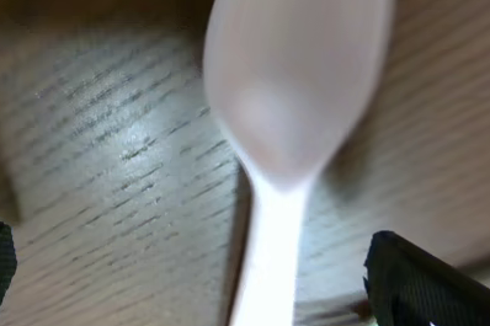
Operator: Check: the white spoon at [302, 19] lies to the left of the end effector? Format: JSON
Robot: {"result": false}
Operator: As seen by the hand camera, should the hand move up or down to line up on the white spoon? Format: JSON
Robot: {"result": "up"}
